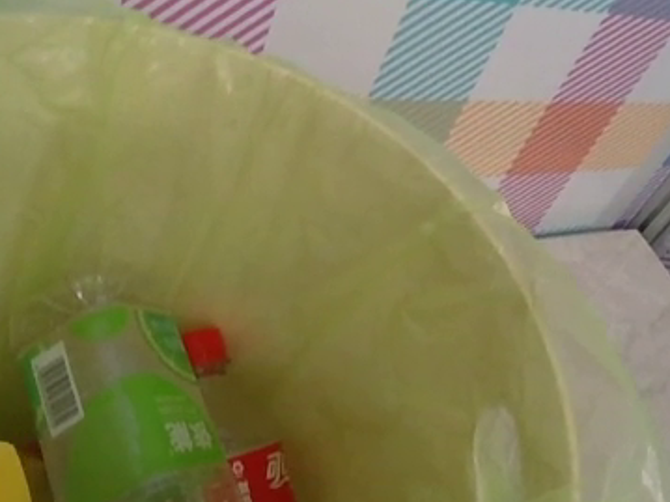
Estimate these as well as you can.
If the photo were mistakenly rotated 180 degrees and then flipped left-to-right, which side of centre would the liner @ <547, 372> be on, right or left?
Right.

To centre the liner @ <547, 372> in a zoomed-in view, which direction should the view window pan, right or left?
Right.

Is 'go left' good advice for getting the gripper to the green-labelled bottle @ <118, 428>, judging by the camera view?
Yes.

